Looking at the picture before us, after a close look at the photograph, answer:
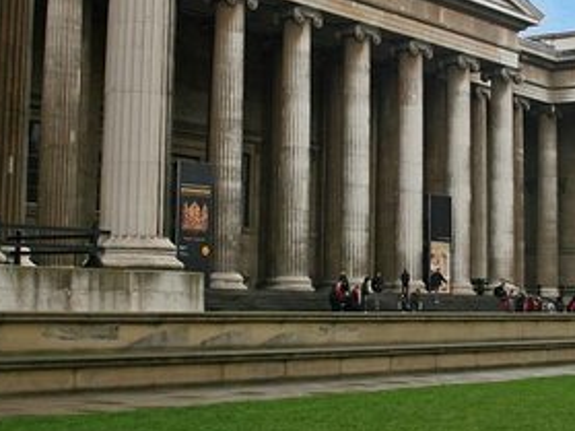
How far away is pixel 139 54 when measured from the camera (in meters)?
24.9

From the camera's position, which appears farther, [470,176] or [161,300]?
[470,176]

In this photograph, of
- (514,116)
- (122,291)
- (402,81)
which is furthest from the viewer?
(514,116)

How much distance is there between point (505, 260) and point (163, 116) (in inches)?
1481

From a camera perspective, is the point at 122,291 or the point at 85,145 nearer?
the point at 122,291

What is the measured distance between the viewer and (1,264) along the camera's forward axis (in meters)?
21.3

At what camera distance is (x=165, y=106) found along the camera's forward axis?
25.2 meters

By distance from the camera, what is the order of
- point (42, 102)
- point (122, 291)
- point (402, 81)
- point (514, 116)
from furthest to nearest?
point (514, 116), point (402, 81), point (42, 102), point (122, 291)

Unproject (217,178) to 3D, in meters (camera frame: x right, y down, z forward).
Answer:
(-2.28, -1.23, 46.74)

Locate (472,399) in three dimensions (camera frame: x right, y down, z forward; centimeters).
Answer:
(262, 259, 1992)

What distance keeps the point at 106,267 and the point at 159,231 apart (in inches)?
56.8

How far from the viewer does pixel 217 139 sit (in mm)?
47179

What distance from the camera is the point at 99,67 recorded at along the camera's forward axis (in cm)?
4979

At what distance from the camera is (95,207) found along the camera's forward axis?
46.9 metres

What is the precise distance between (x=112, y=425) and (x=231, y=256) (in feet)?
104

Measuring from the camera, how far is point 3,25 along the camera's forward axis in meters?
26.2

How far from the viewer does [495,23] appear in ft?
199

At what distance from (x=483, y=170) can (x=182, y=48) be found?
14.7 metres

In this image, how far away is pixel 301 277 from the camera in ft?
165

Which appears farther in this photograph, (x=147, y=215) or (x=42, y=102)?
(x=42, y=102)

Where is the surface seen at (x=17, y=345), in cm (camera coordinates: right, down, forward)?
(-374, 180, 2027)

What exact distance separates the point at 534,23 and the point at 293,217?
18.4m

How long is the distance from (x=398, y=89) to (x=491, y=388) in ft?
116
